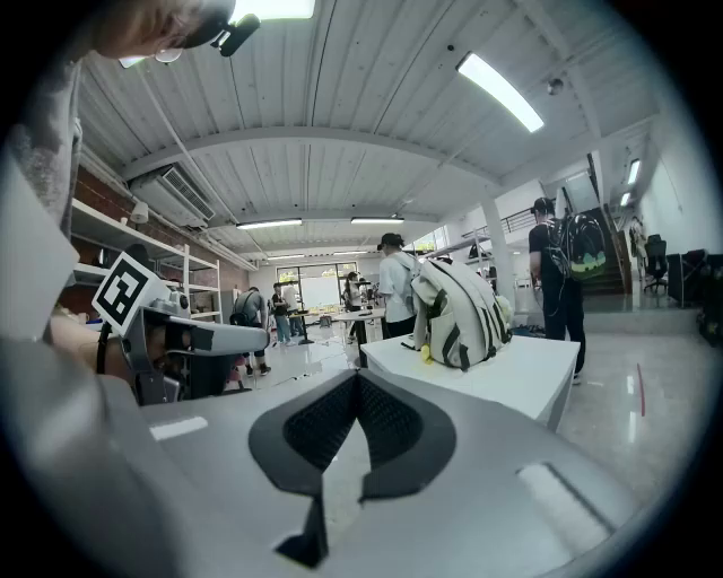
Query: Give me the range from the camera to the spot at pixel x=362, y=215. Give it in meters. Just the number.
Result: 3.519
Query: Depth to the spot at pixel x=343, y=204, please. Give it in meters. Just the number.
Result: 3.274
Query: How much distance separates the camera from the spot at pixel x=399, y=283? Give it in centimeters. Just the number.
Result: 141.3
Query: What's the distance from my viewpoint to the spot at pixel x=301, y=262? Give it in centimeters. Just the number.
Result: 451.4
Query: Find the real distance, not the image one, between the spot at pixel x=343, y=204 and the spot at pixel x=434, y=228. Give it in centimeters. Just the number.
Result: 257.9
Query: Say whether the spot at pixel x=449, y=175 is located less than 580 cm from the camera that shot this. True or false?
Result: true
